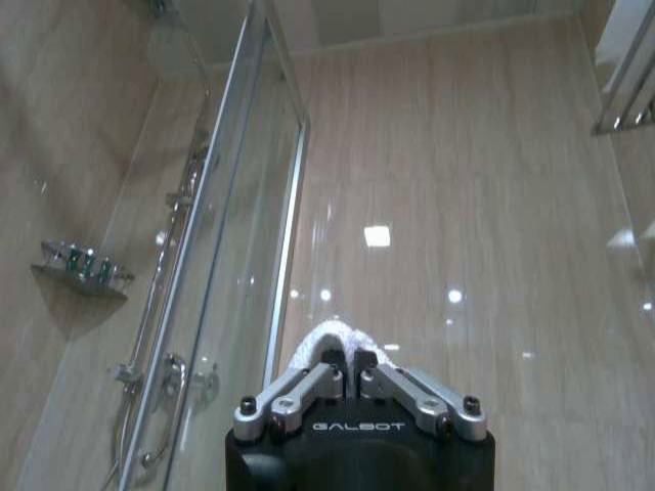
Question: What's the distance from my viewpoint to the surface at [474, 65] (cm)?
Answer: It's roughly 130.3 cm from the lens.

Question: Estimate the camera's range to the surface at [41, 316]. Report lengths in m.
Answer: 1.178 m.

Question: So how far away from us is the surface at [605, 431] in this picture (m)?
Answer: Somewhere near 0.823 m.

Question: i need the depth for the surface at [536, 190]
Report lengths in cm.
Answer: 107.2 cm or so.

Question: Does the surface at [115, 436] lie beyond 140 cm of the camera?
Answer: Nope.

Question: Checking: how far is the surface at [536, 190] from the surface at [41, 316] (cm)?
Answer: Approximately 172.7 cm.

